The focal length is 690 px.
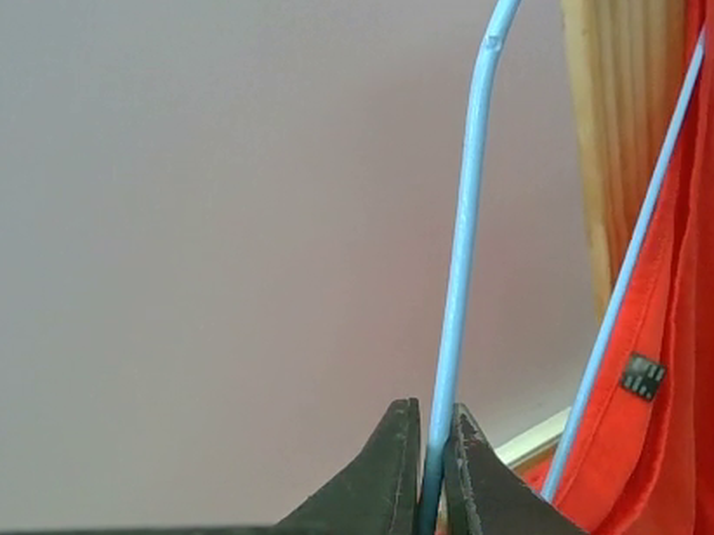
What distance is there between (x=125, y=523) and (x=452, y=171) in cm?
36.4

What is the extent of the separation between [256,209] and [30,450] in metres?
0.223

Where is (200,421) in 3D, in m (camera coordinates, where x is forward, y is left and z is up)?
(0.502, 0.112, -0.112)

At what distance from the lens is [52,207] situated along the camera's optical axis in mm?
384

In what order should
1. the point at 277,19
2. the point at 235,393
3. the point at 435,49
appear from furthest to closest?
the point at 235,393, the point at 435,49, the point at 277,19

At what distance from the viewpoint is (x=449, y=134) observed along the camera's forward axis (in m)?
0.443

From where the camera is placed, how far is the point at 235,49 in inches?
14.60

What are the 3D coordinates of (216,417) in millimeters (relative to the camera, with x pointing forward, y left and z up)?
(505, 102, -110)

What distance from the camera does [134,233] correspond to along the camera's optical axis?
0.408 m

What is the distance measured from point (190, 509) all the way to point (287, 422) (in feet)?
0.357

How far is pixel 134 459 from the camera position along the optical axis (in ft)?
1.642

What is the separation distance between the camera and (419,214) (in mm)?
470

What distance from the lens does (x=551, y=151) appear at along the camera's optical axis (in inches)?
18.85

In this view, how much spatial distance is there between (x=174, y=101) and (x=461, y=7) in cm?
16.7

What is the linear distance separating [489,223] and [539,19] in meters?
0.141

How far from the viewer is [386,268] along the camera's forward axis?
485mm

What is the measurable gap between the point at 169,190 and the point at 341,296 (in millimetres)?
140

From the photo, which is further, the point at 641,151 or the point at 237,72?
the point at 237,72

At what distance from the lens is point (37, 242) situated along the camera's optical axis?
0.391 m

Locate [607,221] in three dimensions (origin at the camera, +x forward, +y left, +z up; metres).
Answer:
(0.315, -0.118, 0.022)

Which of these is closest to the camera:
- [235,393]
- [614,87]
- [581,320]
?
[614,87]

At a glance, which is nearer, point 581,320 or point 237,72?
point 237,72

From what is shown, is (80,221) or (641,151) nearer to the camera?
(641,151)
